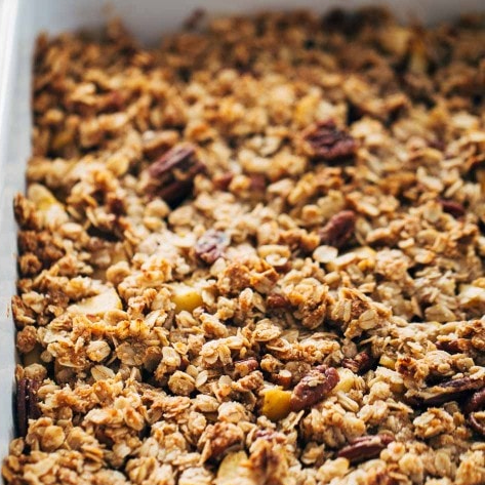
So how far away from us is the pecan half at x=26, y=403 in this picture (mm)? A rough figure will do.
approx. 563 millimetres
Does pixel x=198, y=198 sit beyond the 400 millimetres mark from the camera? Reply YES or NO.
YES
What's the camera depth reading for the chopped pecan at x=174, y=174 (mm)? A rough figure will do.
approx. 642 millimetres
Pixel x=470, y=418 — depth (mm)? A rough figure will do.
approx. 567 millimetres
